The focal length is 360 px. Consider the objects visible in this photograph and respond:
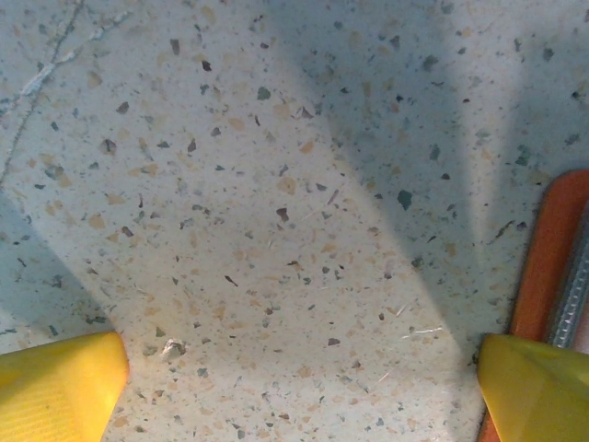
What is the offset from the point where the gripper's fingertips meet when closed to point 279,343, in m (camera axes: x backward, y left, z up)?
(0.001, 0.005, 0.003)

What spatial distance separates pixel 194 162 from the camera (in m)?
0.080

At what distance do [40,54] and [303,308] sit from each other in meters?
0.080

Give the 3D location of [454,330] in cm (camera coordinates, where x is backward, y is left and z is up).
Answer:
(-9.0, -4.1, -2.8)

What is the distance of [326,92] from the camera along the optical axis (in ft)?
0.247

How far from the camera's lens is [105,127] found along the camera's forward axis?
0.078 m

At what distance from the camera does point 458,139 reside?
0.078m

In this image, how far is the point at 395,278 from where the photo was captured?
8.7cm

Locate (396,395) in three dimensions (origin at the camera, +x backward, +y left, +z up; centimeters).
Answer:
(-9.6, -2.7, -4.7)

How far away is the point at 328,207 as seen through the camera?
0.082 metres

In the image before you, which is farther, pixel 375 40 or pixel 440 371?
pixel 440 371

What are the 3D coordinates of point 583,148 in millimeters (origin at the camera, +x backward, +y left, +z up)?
(-78, -64, 16)

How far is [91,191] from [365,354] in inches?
3.06

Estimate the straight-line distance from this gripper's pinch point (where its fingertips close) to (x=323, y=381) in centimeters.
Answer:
1.1

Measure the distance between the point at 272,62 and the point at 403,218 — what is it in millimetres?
45

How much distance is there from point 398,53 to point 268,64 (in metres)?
0.027

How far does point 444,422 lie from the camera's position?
3.86 inches

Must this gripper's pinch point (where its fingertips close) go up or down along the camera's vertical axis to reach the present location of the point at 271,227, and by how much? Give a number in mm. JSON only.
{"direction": "up", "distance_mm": 33}

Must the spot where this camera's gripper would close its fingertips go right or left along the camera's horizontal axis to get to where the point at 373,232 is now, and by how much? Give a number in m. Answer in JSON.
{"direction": "right", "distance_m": 0.017}

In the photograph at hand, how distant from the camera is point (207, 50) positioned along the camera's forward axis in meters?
0.073

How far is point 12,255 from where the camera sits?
86mm

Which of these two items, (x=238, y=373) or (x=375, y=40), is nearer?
(x=375, y=40)

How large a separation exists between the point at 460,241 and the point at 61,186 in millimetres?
93
